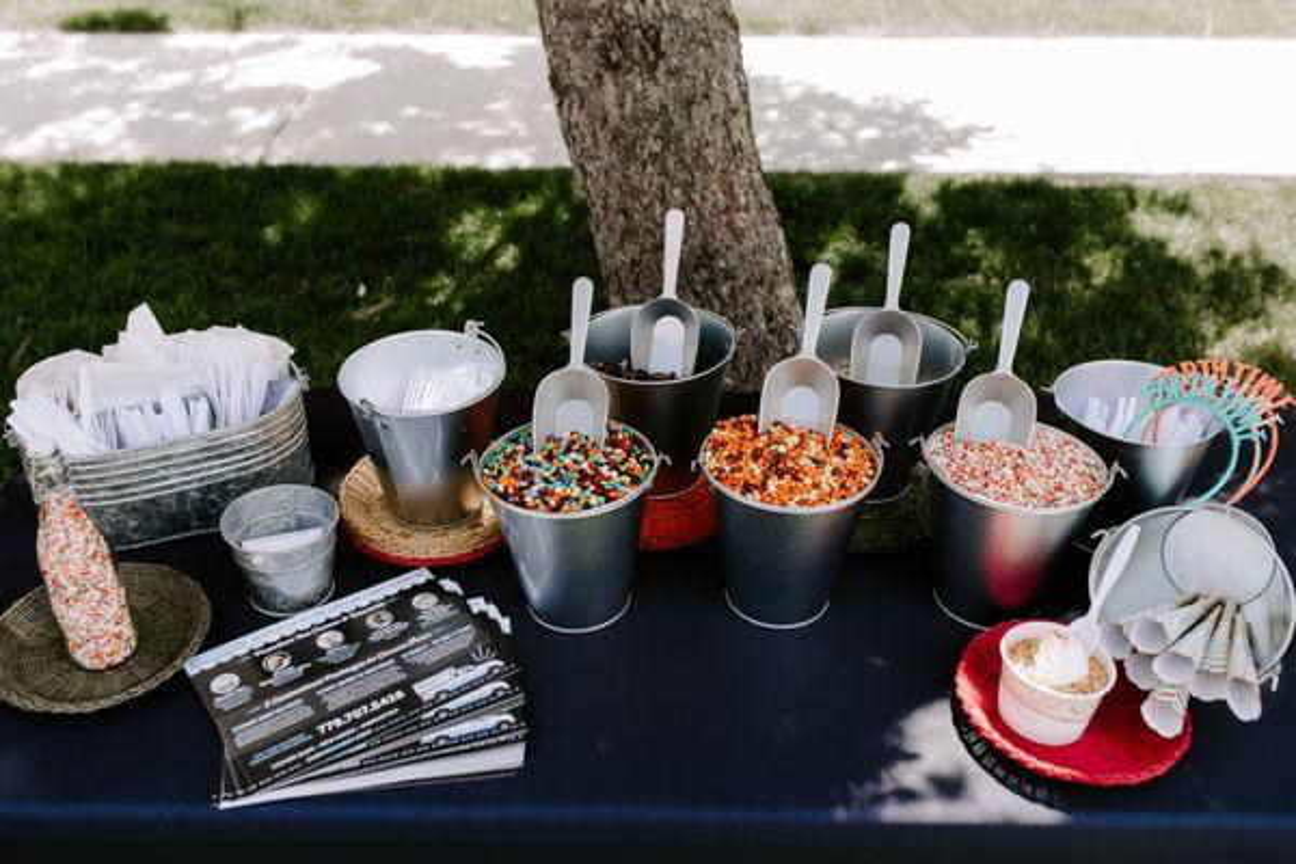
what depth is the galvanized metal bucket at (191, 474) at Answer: About 1.74 metres.
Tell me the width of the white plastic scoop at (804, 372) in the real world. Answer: I'd put it at 0.07 metres.
